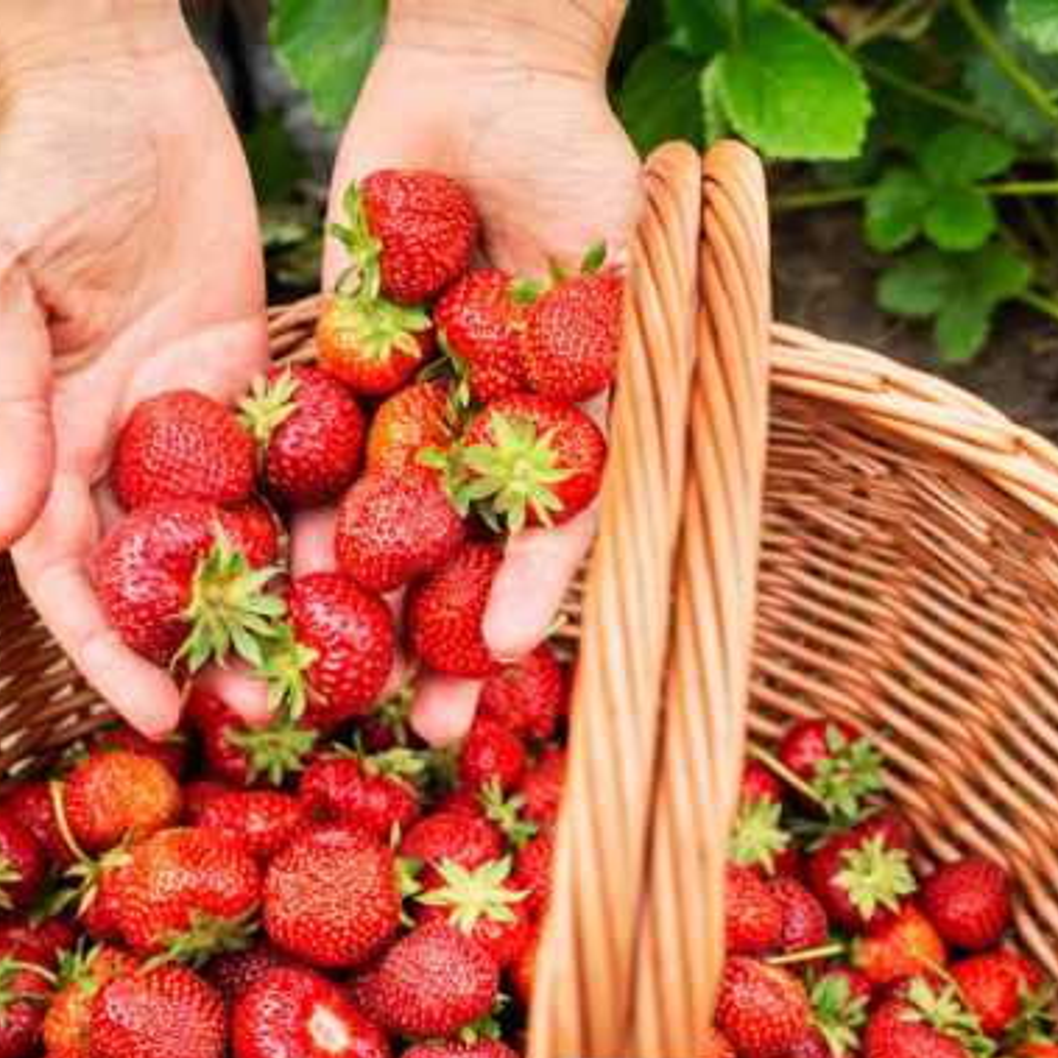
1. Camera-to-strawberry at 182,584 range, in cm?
about 61.0 cm
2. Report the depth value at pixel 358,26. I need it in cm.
about 76.4 cm
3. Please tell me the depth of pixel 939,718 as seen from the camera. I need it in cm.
about 70.0 cm
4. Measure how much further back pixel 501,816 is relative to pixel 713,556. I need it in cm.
about 16.1 cm
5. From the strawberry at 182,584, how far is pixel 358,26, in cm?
about 22.2 cm
